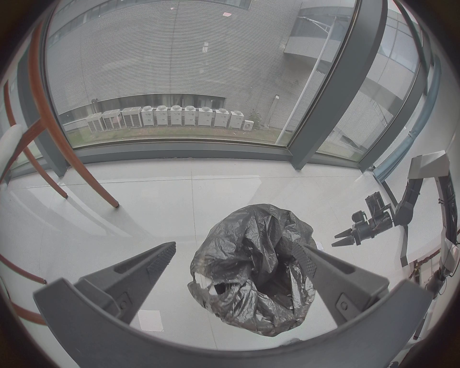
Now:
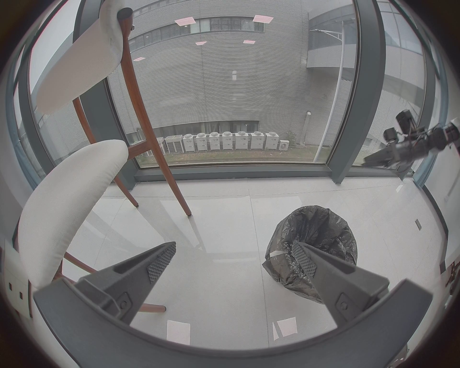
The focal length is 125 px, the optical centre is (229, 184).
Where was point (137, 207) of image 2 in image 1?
[67, 198]
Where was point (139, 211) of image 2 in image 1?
[68, 203]
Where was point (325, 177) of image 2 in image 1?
[284, 162]
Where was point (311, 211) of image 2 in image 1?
[257, 209]
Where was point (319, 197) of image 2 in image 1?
[275, 183]
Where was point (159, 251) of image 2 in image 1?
on the gripper
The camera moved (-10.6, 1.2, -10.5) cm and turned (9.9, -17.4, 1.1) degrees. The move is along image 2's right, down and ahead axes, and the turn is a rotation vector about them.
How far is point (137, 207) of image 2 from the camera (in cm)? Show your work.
Same point in image 1: (67, 198)
Lens distortion: too large to triangulate
Depth ≈ 58.1 cm
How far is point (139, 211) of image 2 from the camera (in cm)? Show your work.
Same point in image 1: (68, 203)
Lens distortion: too large to triangulate
Depth ≈ 56.2 cm
